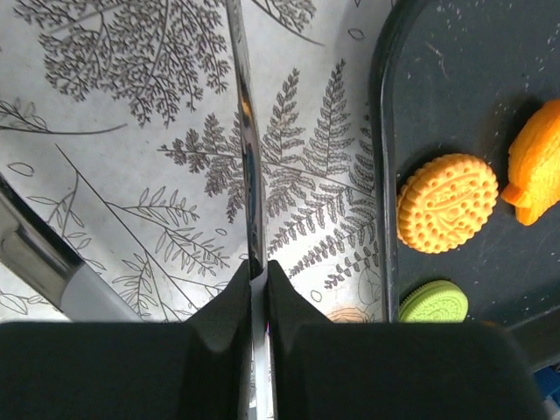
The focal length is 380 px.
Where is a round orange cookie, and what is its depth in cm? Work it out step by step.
Pixel: (446, 201)
Edge pixels: (405, 243), (485, 162)
Apparent span = sqrt((485 - 405)^2 + (243 - 162)^2) = 114 px
Physical span: about 4.8 cm
Depth = focal length * physical span / apparent span = 380 * 4.8 / 114 = 16.0 cm
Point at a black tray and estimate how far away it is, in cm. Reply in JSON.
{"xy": [477, 59], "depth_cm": 14.7}
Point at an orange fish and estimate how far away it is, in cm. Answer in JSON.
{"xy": [547, 144], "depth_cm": 15.6}
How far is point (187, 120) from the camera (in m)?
0.127
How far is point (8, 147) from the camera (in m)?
0.114
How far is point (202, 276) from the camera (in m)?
0.158
